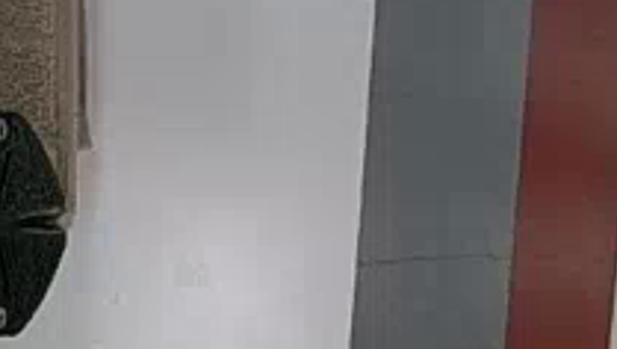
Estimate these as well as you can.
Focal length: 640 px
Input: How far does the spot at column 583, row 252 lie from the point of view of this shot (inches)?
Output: About 95.3 in.
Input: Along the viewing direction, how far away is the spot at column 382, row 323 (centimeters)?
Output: About 163.3 cm.
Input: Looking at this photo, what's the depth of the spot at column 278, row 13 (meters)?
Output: About 0.338 m.
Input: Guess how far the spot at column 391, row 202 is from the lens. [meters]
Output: About 1.637 m.
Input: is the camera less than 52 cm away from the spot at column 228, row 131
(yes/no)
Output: Yes.
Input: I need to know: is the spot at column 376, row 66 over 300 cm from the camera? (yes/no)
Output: No.
